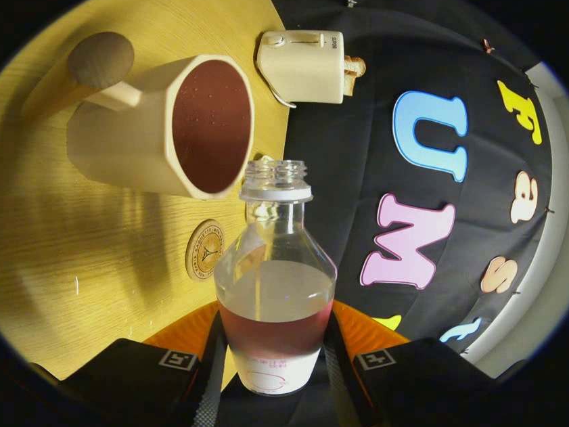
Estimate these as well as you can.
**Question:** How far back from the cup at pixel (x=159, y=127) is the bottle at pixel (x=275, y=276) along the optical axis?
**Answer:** By about 0.040 metres.

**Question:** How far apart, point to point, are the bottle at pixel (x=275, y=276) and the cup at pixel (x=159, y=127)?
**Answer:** Straight line: 0.076 metres.

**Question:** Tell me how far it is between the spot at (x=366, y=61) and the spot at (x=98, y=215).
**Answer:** It comes to 0.884 metres.

